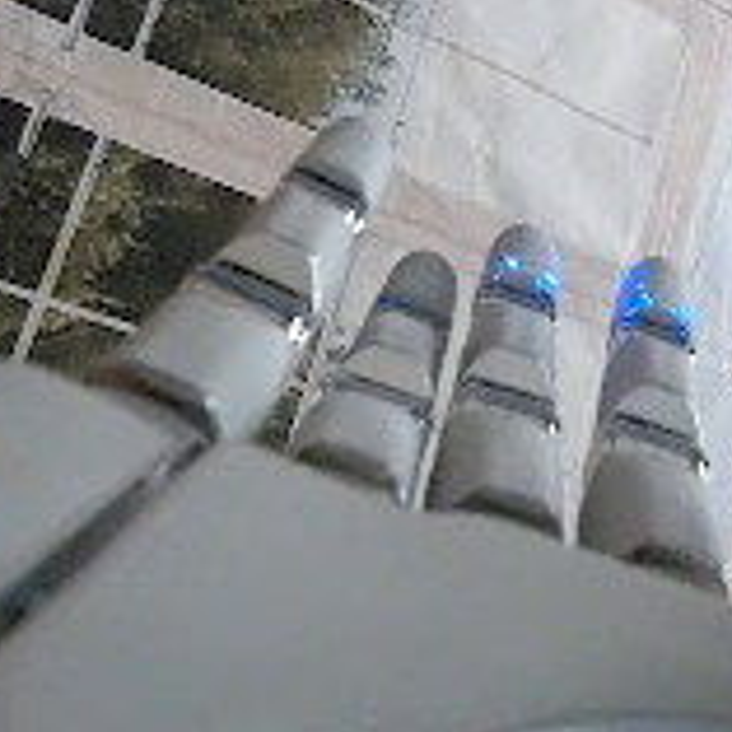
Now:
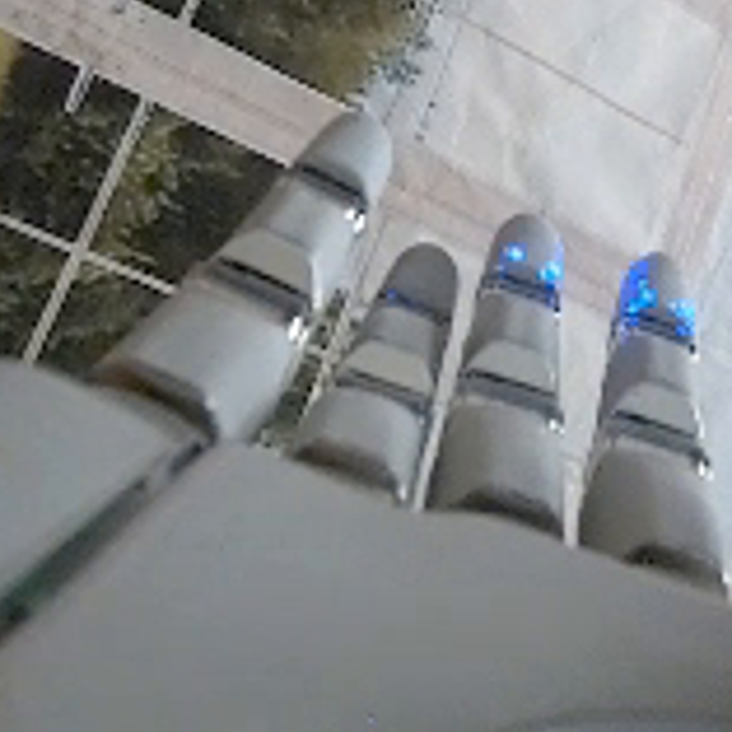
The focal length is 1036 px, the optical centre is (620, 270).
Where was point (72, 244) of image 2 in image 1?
[34, 292]
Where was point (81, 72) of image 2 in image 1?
[33, 112]
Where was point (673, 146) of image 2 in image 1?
[644, 149]
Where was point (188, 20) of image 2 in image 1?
[142, 53]
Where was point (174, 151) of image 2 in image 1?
[135, 189]
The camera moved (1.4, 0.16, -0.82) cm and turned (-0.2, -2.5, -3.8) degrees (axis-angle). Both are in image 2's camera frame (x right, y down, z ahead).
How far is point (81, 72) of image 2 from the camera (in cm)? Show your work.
Match in image 1: (33, 112)
Lens distortion: small, but non-square pixels can throw off triangulation
Depth ~ 50.7 cm
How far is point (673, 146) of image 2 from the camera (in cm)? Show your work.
Match in image 1: (644, 149)
Lens distortion: small, but non-square pixels can throw off triangulation
Depth ~ 64.8 cm
